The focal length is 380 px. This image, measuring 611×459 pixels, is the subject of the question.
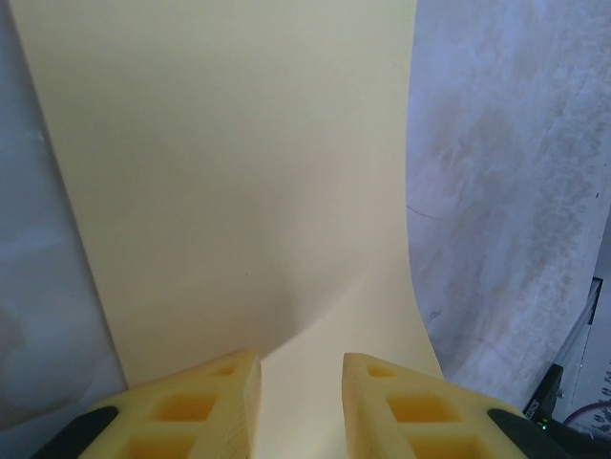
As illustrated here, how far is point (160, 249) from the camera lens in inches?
2.78

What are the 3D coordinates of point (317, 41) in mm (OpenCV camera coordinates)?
(4, -43, 85)

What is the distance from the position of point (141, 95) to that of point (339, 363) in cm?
9.7

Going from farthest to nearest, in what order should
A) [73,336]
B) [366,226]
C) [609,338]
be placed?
[609,338]
[366,226]
[73,336]

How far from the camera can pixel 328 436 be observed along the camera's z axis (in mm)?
128

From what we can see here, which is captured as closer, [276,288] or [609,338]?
[276,288]

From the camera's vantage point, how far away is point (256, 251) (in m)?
0.09

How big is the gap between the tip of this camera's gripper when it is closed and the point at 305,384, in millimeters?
21

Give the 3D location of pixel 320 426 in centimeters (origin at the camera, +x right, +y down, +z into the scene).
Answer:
(0.7, 6.3, 12.3)

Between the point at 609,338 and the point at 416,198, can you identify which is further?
the point at 609,338

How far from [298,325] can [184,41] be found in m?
0.07

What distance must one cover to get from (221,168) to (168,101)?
1.6cm

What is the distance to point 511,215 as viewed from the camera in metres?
0.20

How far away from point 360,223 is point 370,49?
0.05 metres

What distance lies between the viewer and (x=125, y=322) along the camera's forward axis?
6.9 cm

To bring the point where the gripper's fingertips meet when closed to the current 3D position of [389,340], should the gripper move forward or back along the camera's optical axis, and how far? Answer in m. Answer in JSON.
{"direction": "forward", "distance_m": 0.048}

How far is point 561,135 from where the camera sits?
0.780 ft

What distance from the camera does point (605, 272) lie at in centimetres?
55.7

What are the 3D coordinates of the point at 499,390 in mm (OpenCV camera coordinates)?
(151, 119, 280)

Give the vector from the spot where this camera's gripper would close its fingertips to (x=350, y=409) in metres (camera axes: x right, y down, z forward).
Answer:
(0.011, 0.005, -0.010)

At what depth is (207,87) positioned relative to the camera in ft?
0.23

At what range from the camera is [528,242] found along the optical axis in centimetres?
24.2

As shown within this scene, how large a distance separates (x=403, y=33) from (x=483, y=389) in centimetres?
23.6

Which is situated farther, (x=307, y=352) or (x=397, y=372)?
(x=307, y=352)

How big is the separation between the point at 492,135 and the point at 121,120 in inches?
6.09

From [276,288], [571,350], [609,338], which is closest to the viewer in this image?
[276,288]

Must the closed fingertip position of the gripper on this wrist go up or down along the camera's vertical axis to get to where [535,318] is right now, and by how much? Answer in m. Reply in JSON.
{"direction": "down", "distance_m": 0.037}
